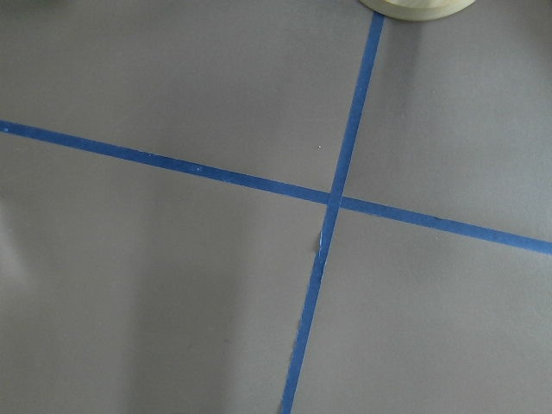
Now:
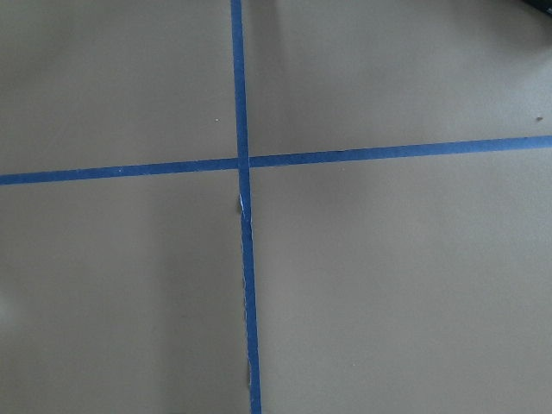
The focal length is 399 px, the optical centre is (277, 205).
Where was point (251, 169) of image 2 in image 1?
[340, 209]
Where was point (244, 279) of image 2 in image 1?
[300, 320]
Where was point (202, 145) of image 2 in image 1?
[295, 168]
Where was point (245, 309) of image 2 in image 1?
[293, 350]
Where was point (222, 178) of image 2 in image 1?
[307, 210]
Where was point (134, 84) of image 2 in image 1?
[239, 79]
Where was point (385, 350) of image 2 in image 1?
out of view
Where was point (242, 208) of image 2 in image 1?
[320, 247]
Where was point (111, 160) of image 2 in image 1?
[191, 155]
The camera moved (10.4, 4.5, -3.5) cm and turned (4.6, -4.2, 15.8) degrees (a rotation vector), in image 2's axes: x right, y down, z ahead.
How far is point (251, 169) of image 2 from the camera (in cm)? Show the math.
In image 1: (340, 209)
Lens distortion: small
With the camera's turn undone = (340, 209) rotated by (-4.6, 4.2, -15.8) degrees = (373, 219)
Disparity in x = 373 - 251 = 122 px
Pixels from centre = 373 - 277 = 96 px
Depth = (focal length · move right - pixels from centre · move ahead) / disparity = (399 · 10.4 - 96 · (-3.5)) / 122 = (4149.6 - (-336)) / 122 = 4485.6 / 122 = 36.8 cm
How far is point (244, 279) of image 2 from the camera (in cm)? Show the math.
In image 1: (300, 320)
Lens distortion: small
With the camera's turn undone = (300, 320) rotated by (-4.6, 4.2, -15.8) degrees = (366, 341)
Disparity in x = 366 - 244 = 122 px
Pixels from centre = 366 - 277 = 89 px
Depth = (focal length · move right - pixels from centre · move ahead) / disparity = (399 · 10.4 - 89 · (-3.5)) / 122 = (4149.6 - (-311.5)) / 122 = 4461.1 / 122 = 36.6 cm
